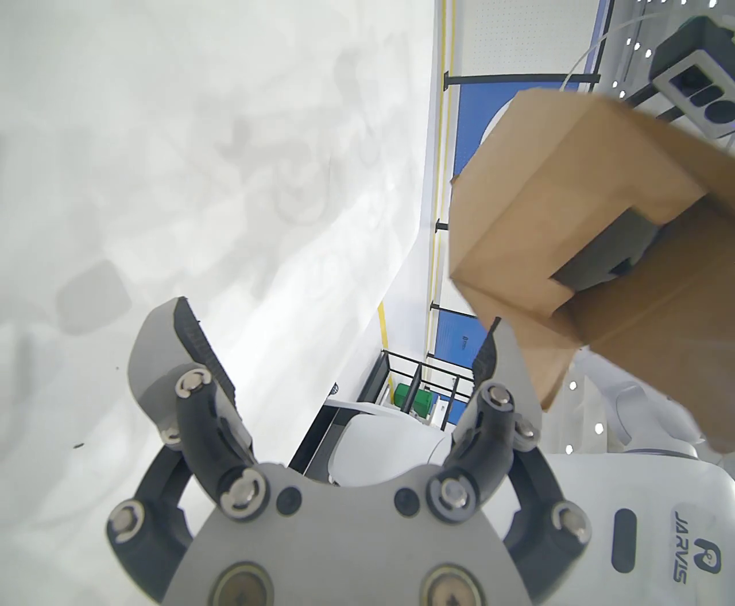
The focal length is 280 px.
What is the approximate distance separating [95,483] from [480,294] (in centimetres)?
23.3

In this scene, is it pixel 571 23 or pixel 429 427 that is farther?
pixel 571 23

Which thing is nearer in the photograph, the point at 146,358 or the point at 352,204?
the point at 146,358

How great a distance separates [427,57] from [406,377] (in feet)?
10.29

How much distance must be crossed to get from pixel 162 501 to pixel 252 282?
16.7 cm

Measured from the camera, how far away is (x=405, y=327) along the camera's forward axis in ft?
10.39

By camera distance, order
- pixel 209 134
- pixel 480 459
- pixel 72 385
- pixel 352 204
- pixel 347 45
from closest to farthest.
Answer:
pixel 480 459, pixel 72 385, pixel 209 134, pixel 347 45, pixel 352 204

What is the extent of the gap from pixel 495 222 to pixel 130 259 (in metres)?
0.17

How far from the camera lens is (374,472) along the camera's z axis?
485mm

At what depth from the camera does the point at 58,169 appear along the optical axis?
0.10 m

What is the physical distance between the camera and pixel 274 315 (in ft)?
0.84

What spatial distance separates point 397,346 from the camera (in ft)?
10.09

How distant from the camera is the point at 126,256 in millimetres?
133

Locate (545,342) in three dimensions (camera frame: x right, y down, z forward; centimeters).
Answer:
(9.5, 1.7, 13.1)

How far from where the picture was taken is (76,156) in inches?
4.08

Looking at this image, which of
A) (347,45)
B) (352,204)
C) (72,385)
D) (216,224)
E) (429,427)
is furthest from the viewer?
(429,427)

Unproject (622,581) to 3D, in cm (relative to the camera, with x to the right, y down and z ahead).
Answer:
(29.1, 29.4, 24.7)

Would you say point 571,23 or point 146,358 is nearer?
point 146,358

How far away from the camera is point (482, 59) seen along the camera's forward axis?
2.20m

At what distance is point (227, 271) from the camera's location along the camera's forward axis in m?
0.19

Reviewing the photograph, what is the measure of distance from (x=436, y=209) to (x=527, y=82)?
141.2 cm

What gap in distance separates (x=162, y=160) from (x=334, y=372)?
0.35 m

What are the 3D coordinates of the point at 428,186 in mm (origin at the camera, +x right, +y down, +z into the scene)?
(804, -1272, 2858)
